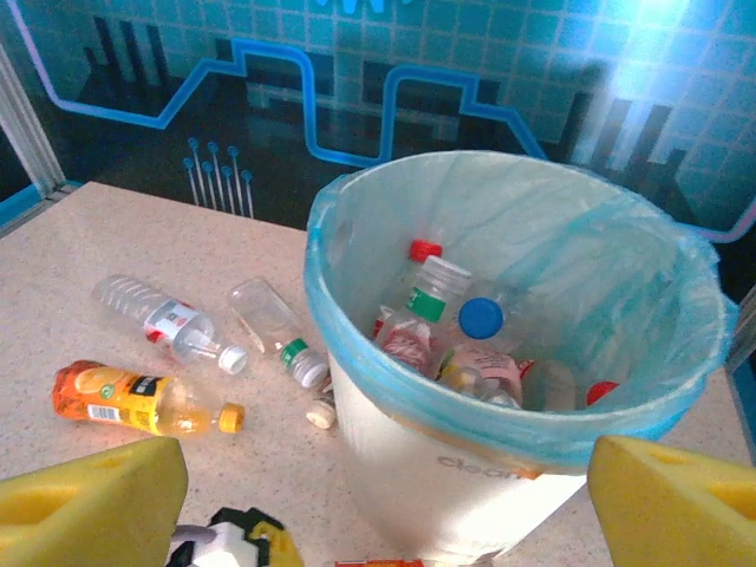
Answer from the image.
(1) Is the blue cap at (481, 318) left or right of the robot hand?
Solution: right
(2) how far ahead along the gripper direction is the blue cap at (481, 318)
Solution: approx. 22.1cm
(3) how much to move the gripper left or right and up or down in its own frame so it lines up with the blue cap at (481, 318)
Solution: right: 7.1cm and down: 9.5cm
